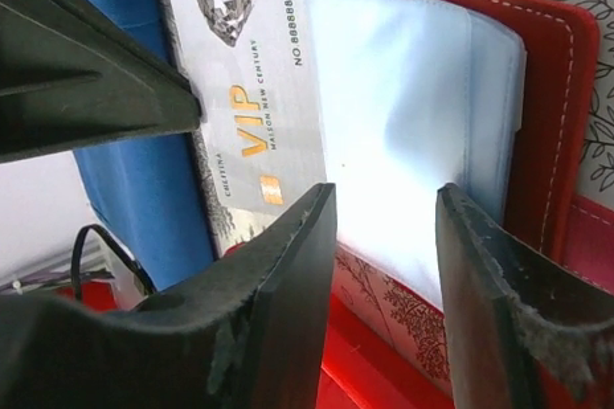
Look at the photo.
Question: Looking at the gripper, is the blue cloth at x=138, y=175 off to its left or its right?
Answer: Left

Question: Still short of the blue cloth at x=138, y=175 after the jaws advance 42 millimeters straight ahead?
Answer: Yes

